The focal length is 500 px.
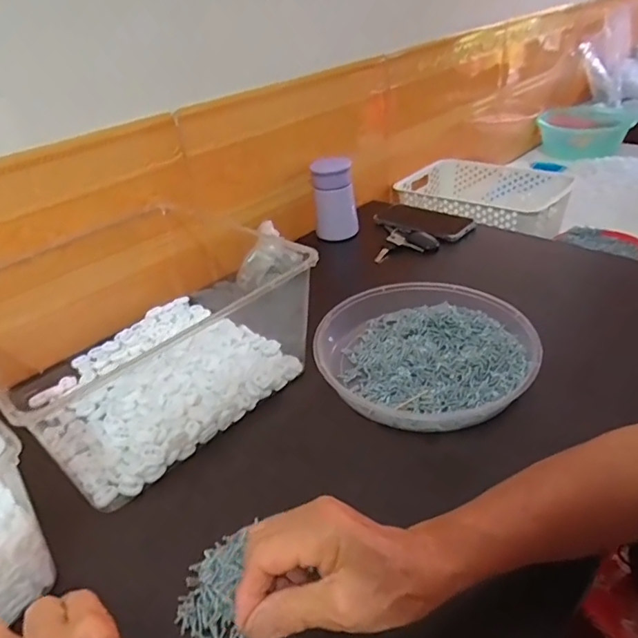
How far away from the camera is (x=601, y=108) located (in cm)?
154.6

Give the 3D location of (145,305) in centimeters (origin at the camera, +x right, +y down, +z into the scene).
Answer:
(-24.7, -1.9, 71.2)

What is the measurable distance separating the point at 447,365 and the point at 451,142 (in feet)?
3.488

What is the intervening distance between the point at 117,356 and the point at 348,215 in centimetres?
43.9

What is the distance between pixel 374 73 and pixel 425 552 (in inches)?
33.51

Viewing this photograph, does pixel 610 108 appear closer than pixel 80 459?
No

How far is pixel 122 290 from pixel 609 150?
1.349m

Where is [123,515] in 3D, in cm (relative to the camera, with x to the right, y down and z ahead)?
(-17.1, 17.2, 43.9)

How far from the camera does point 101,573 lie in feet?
1.328

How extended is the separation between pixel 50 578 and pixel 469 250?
689mm

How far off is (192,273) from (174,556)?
420 millimetres

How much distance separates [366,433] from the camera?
0.490m

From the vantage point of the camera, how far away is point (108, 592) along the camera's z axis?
397mm

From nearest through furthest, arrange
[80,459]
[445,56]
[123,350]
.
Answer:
[80,459]
[123,350]
[445,56]

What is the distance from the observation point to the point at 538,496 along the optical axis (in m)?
0.309

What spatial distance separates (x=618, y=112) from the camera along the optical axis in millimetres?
1589

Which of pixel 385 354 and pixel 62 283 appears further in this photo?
pixel 62 283

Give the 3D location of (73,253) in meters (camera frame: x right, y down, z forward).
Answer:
(-0.310, -0.082, 0.632)

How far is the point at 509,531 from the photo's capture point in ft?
0.967

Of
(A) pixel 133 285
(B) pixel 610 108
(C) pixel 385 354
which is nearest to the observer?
(C) pixel 385 354

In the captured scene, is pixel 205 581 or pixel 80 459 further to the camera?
pixel 80 459

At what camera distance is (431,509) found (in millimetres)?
428

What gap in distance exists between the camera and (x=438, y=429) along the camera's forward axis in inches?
18.59
